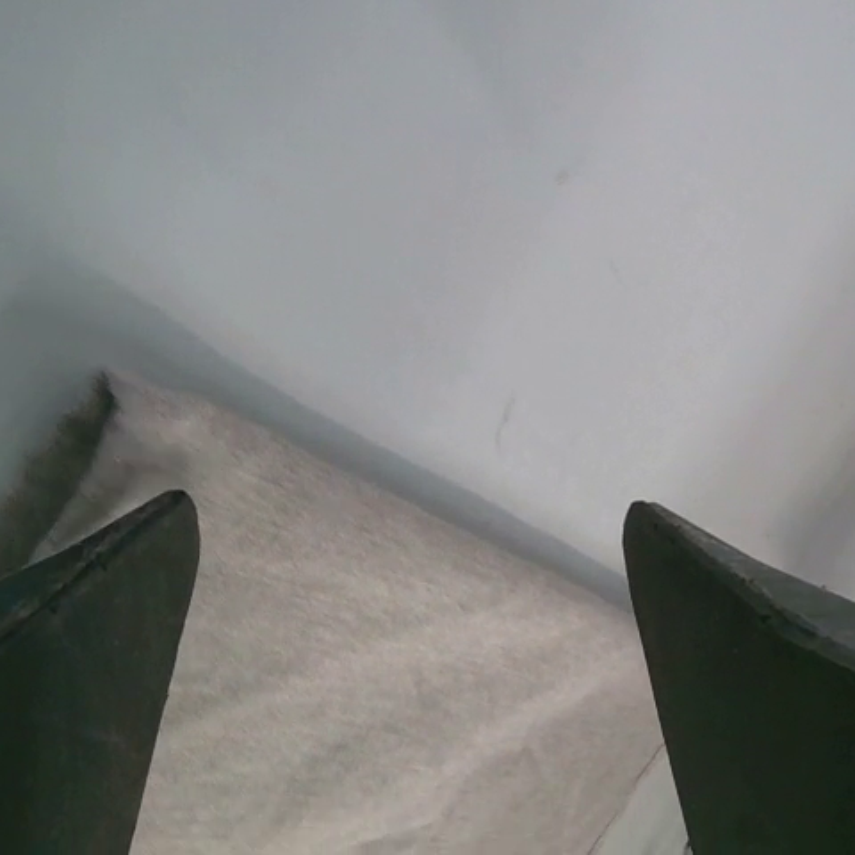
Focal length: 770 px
I need the distance from the fingertips to the cloth @ (x=410, y=704). Give it in millimetres. Return JSON. -> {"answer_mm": 143}
